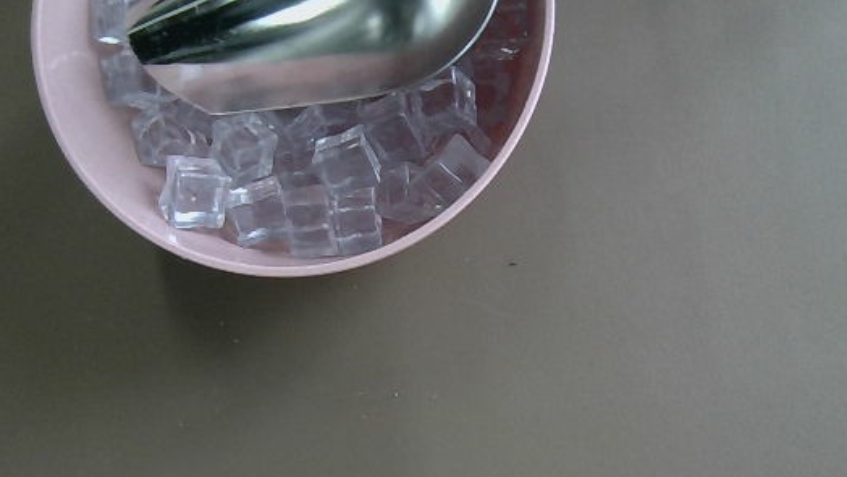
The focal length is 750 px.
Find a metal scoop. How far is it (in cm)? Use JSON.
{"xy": [317, 0], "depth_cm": 27.3}
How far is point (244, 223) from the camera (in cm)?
31.9
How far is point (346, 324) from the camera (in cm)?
36.5
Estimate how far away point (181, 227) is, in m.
0.30
